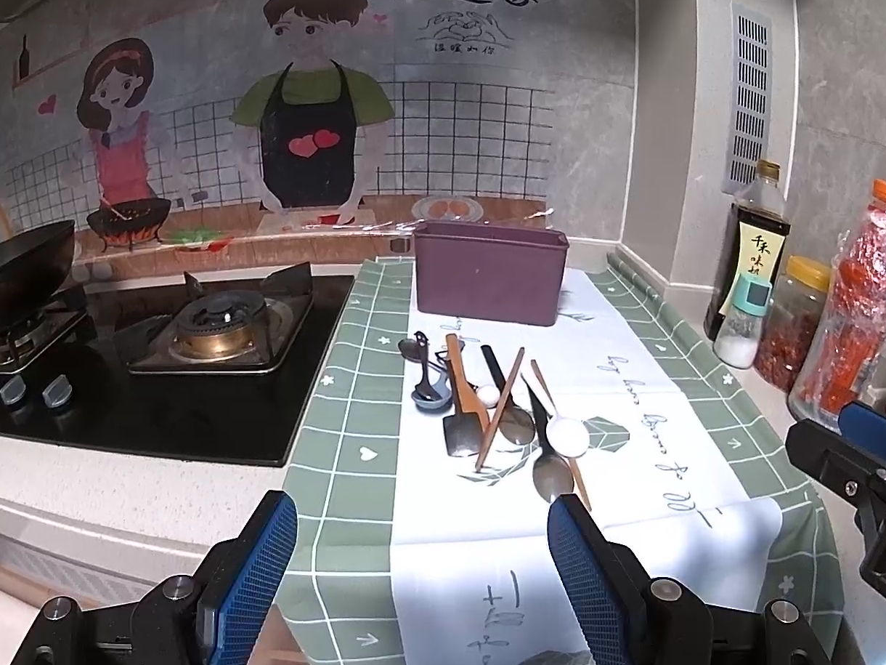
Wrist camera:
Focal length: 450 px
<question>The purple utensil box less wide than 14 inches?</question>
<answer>Yes</answer>
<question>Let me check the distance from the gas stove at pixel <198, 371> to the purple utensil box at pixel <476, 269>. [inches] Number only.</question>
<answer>13.7</answer>
